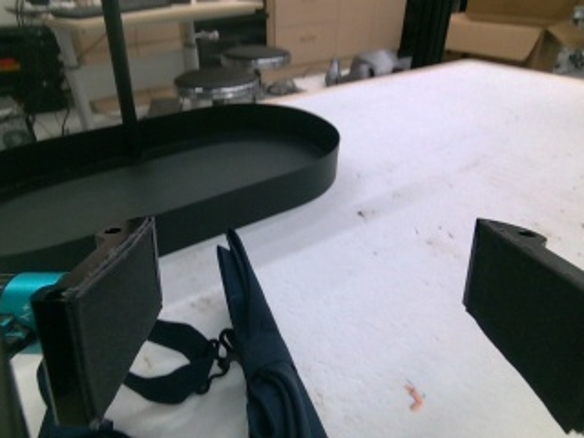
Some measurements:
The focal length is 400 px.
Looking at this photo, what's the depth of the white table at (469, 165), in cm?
34.7
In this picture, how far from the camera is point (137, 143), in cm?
33.4
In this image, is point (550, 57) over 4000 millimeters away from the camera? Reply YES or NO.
NO
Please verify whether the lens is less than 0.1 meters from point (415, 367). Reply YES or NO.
NO
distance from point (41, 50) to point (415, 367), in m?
2.673
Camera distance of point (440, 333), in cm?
18.9
